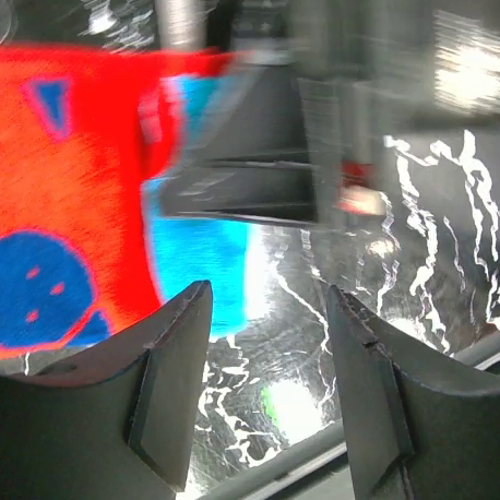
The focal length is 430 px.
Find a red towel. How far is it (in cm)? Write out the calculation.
Position in the image: (38, 161)
Endpoints: (67, 343), (76, 49)
Apparent size = sqrt((76 - 67)^2 + (343 - 49)^2) = 294 px
Real size: about 13.5 cm
Distance = focal length * real size / apparent size = 430 * 13.5 / 294 = 19.7 cm
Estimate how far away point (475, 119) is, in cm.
14.0
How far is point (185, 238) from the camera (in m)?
0.201
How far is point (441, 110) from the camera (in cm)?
13.8
